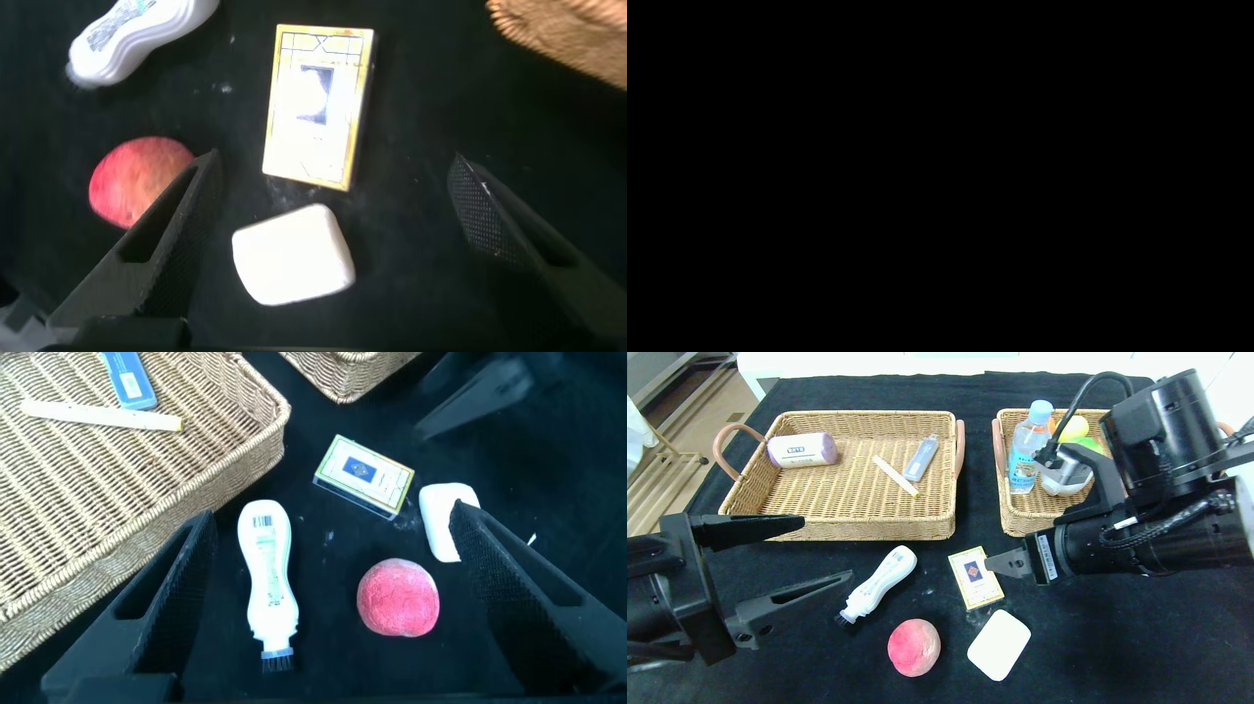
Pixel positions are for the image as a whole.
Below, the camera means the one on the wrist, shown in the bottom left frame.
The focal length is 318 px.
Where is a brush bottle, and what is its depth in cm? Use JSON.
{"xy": [267, 582], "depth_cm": 26.5}
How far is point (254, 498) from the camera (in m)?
0.332
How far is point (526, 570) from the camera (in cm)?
8.8
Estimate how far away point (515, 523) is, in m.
0.365
